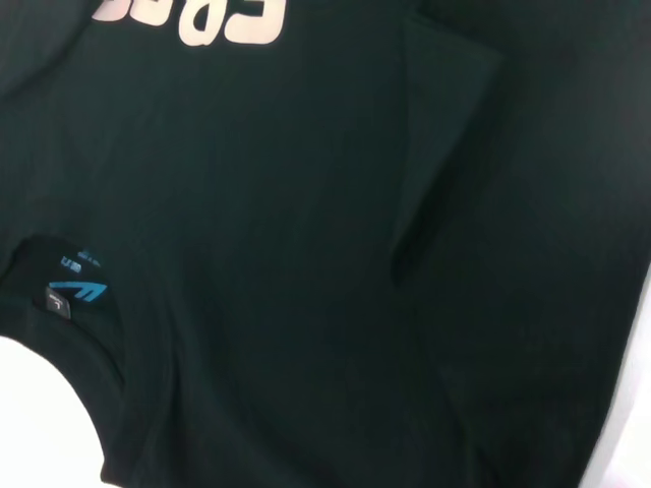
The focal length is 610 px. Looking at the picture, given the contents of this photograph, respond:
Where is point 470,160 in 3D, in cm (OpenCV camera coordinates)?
(5.0, -3.1, 22.2)

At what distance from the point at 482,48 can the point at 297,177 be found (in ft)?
0.296

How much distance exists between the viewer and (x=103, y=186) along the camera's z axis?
1.087 feet

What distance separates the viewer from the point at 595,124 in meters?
0.203

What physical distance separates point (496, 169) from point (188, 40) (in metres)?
0.183

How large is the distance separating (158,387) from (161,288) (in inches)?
1.82

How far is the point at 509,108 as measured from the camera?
0.716 ft

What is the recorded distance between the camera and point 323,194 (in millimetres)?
255

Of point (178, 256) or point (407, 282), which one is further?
point (178, 256)

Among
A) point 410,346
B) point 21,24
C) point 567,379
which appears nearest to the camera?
point 567,379

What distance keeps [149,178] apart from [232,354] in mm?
107

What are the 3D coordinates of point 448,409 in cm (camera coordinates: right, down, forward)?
(4.0, 5.6, 21.3)

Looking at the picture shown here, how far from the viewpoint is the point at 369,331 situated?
0.233 meters

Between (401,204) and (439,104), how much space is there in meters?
0.040

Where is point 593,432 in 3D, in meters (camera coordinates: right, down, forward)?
(0.079, 0.057, 0.189)

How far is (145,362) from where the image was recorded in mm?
288

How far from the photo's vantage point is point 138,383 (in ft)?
0.942

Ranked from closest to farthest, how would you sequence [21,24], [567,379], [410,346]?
[567,379] → [410,346] → [21,24]

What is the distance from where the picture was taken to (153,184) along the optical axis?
31.2cm

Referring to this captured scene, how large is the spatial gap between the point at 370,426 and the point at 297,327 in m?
0.050

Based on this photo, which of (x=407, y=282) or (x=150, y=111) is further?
(x=150, y=111)

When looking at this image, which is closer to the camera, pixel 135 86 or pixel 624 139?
pixel 624 139

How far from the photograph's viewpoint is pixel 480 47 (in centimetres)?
22.9
